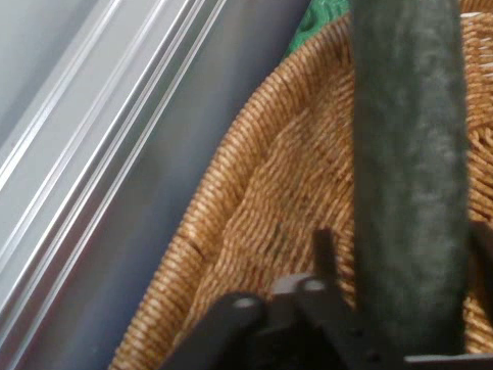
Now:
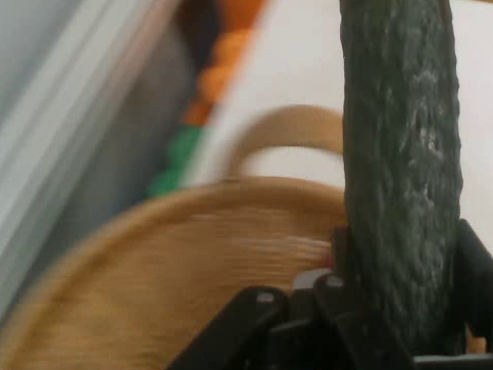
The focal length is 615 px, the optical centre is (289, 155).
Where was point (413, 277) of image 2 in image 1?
moved
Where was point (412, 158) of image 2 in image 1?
moved
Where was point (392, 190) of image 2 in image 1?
moved
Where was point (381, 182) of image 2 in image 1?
moved
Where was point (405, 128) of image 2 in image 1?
moved
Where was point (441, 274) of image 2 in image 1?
moved
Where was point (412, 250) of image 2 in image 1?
moved
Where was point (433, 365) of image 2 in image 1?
on the gripper
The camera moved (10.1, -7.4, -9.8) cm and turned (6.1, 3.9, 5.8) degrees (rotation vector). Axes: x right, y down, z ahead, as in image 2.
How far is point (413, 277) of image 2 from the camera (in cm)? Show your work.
Match in image 1: it moved, so can't triangulate
Depth ≈ 14.7 cm
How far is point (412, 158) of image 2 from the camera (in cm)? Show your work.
Match in image 1: it moved, so can't triangulate
Depth ≈ 14.7 cm
